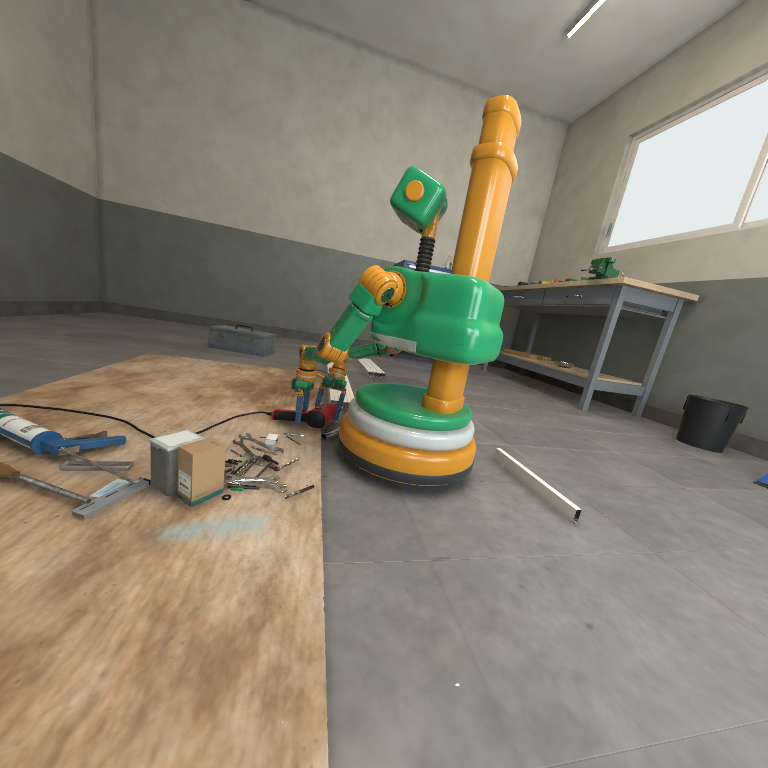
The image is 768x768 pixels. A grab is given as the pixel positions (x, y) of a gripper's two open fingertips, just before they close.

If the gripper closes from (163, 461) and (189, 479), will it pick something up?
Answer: No

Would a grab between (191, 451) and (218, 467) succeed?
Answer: Yes

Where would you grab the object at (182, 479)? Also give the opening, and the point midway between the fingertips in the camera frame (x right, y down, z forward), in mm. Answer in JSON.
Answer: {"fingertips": [[174, 461], [227, 459]], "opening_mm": 90, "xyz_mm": [-360, 152, 605]}

